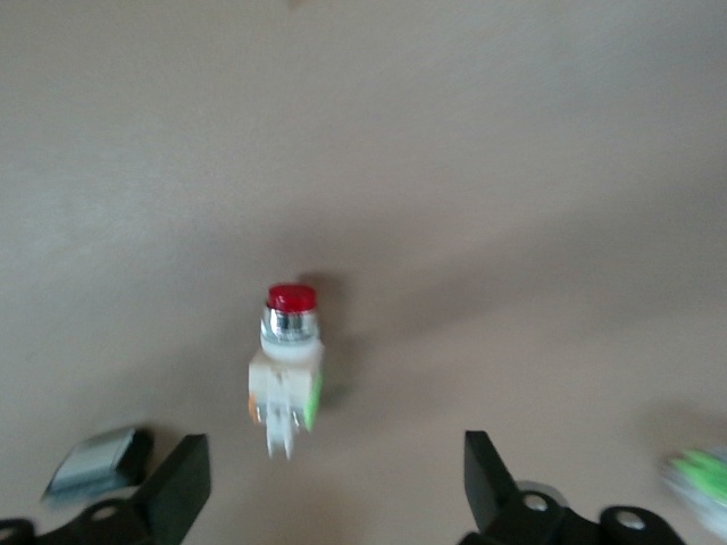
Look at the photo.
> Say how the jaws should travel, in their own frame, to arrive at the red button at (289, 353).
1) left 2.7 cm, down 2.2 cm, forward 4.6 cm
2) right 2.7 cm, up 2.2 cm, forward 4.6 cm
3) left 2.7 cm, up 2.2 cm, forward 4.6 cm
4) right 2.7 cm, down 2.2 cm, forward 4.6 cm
3)
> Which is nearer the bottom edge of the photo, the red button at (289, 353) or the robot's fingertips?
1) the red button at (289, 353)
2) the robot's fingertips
2)
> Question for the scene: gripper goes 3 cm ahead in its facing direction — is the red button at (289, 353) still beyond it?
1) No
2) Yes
2)
